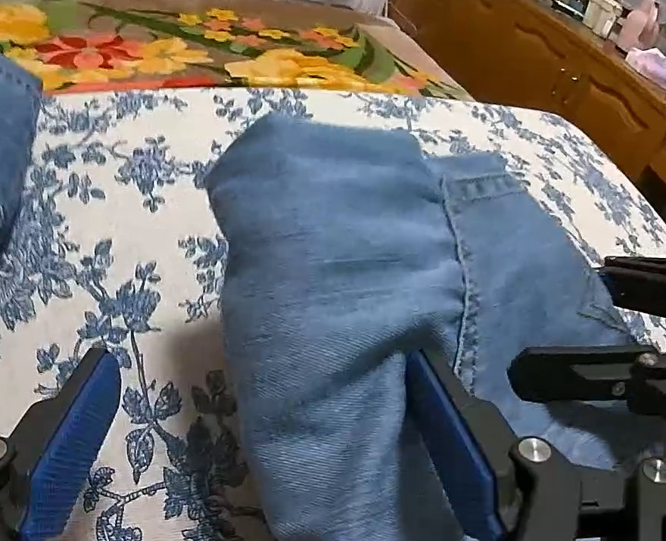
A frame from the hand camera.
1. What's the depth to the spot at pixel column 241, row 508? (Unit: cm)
Maybe 13.5 cm.
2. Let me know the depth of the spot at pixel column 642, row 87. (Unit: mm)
Depth: 1033 mm.
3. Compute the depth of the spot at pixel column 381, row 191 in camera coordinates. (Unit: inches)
5.2 in, roughly.
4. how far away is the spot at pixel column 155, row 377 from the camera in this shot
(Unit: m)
It's about 0.154 m away.
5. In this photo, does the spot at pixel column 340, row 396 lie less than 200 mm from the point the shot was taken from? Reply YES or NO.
YES
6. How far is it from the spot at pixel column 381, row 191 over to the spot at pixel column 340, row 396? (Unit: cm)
It's about 5.9 cm.
